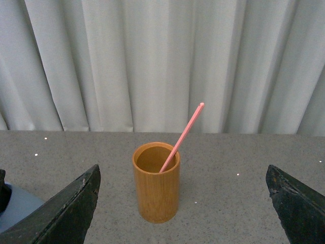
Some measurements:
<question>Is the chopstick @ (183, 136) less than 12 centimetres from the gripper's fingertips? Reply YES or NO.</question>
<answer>NO</answer>
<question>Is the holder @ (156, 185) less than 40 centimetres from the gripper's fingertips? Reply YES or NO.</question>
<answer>YES</answer>
